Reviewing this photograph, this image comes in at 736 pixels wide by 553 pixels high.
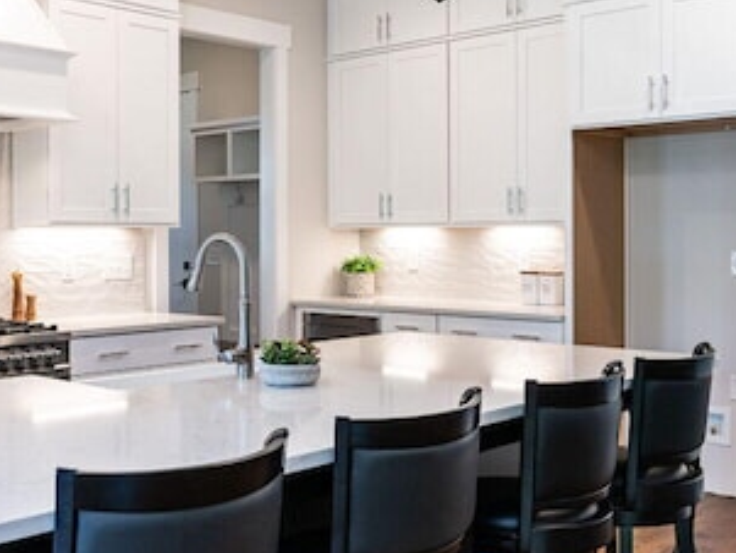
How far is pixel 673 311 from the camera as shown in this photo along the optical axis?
5.40 meters

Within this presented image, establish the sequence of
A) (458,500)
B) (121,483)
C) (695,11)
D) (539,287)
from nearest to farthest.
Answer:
1. (121,483)
2. (458,500)
3. (695,11)
4. (539,287)

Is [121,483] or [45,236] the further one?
[45,236]

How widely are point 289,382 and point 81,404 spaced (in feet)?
1.92

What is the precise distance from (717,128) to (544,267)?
49.8 inches

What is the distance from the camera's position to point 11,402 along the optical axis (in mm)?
2433

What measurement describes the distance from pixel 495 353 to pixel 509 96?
7.96 feet

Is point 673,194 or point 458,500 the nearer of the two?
point 458,500

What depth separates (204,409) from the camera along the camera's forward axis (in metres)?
2.40

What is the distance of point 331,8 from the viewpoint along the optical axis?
6365mm

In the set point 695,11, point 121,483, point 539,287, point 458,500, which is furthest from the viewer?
point 539,287

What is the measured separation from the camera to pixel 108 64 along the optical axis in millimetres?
4787

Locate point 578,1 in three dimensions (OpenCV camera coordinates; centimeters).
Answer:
(106, -139, 497)

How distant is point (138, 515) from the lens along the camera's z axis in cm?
145

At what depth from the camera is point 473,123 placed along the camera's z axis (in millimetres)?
5706

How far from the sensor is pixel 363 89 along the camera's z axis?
621 cm

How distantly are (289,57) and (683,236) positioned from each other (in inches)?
101

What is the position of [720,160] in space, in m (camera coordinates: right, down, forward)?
(1.82, -0.61, 5.20)

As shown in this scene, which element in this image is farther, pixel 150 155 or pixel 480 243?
pixel 480 243

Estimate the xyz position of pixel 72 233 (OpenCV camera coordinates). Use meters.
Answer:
(-1.54, -0.22, 5.05)

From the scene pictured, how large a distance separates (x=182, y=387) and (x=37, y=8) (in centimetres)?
237

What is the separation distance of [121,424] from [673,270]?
12.7 feet

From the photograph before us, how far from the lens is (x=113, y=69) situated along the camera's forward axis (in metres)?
4.81
